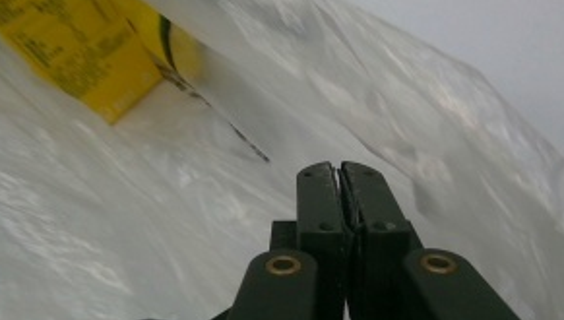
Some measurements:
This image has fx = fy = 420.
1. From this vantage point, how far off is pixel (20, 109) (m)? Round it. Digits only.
0.21
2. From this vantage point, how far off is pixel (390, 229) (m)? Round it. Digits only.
0.08
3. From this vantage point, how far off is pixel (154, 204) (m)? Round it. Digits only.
0.18
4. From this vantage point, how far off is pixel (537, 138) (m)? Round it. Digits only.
0.16
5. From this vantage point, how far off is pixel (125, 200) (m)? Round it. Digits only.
0.18
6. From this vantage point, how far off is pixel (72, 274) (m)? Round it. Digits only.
0.17
